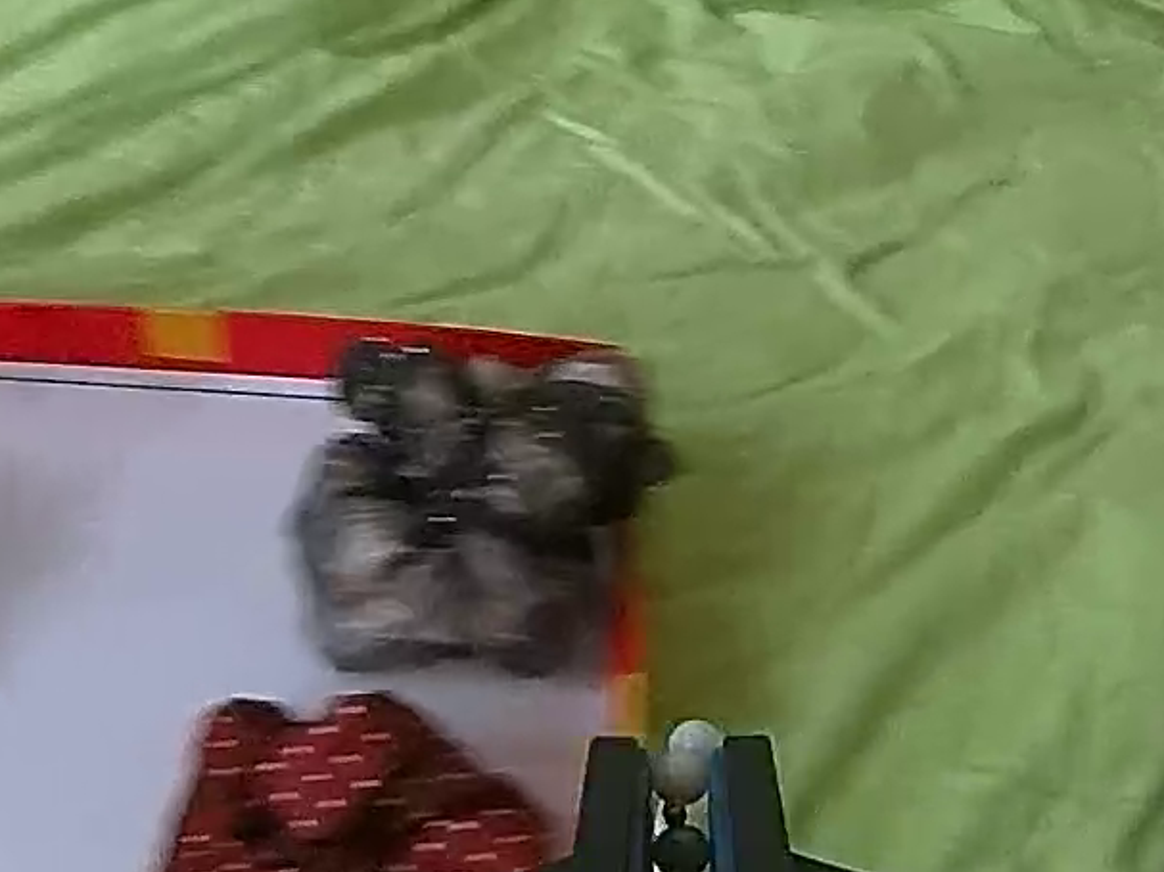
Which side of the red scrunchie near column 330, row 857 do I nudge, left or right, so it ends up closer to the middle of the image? left
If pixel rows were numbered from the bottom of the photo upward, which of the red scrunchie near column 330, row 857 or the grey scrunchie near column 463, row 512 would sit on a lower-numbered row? the red scrunchie
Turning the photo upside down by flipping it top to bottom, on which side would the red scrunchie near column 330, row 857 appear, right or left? left
